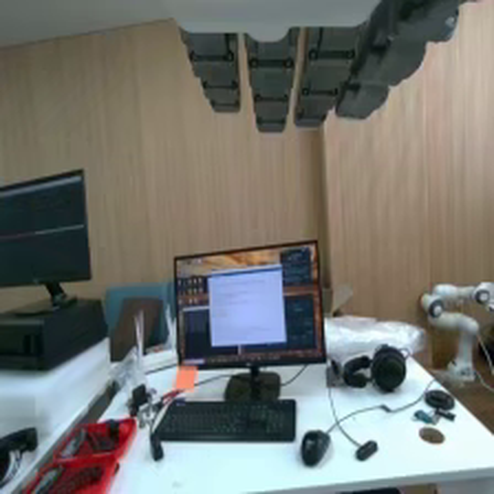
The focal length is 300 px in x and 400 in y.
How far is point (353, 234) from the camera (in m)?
2.499
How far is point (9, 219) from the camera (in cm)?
122.3
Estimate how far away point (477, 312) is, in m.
2.646
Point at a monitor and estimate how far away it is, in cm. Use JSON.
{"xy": [252, 309], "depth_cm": 107.2}
